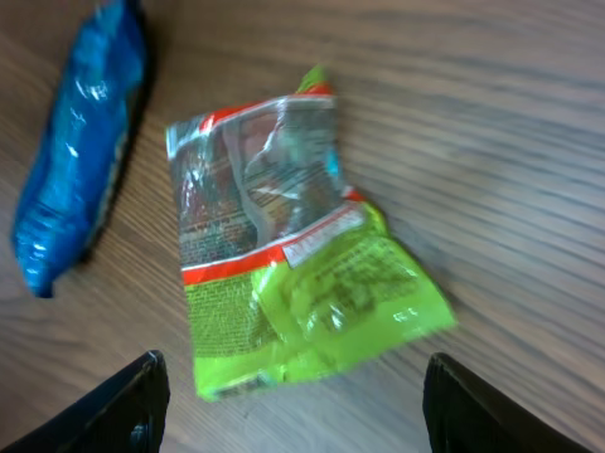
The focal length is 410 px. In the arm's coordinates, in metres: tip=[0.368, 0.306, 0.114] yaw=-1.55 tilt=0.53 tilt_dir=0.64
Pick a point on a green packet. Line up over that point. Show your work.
Green packet: pixel (313, 295)
Going straight down, the gripper lands at: (367, 297)
Gap right in the image: about -0.024 m
Gap up in the image: about 0.000 m
Image right, in the arm's axes = (cos(yaw), sin(yaw)) = (cos(-1.55), sin(-1.55)) = (0.021, -1.000)
Image up, in the arm's axes = (-sin(yaw), cos(yaw)) = (1.000, 0.021)
Move = gap right * image right + gap up * image up = -0.024 * (0.021, -1.000) + 0.000 * (1.000, 0.021) = (-0.001, 0.024) m
Target = tip + move = (0.368, 0.306) + (-0.001, 0.024) = (0.367, 0.330) m
Distance to move = sqrt((-0.001)^2 + 0.024^2) = 0.024 m
Lined up to begin with (within 0.02 m)? 0.024 >= 0.02, so no
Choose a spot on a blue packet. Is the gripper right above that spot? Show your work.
Blue packet: pixel (63, 205)
Going straight down, the gripper lands at: (367, 297)
Gap right in the image: about -0.179 m
Gap up in the image: about 0.044 m
Image right, in the arm's axes = (cos(yaw), sin(yaw)) = (cos(-1.55), sin(-1.55)) = (0.021, -1.000)
Image up, in the arm's axes = (-sin(yaw), cos(yaw)) = (1.000, 0.021)
Move = gap right * image right + gap up * image up = -0.179 * (0.021, -1.000) + 0.044 * (1.000, 0.021) = (0.040, 0.180) m
Target = tip + move = (0.368, 0.306) + (0.040, 0.180) = (0.408, 0.486) m
Distance to move = sqrt(0.040^2 + 0.180^2) = 0.184 m
Lined up (within 0.02 m)? 0.184 >= 0.02, so no
